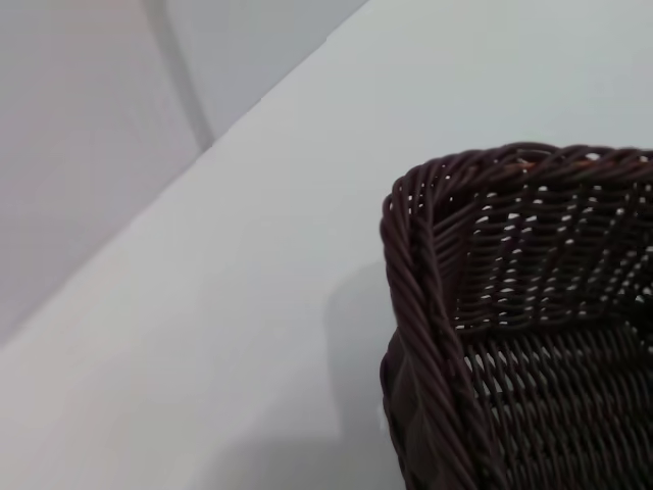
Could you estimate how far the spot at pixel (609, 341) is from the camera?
0.348 meters
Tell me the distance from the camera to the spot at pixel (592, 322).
0.355 meters
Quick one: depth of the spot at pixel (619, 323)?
0.354 meters
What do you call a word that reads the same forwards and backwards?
A palindrome
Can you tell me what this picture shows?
A dark woven basket, partly cut off by the edge of the frame, sits on a plain white surface with a grey area beyond it.
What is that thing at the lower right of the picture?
It is a dark brown woven basket.
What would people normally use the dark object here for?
Holding or storing things
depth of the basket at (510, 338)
0.354 meters
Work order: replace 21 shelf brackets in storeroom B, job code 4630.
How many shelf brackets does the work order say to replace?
The work order says to replace 21 shelf brackets.
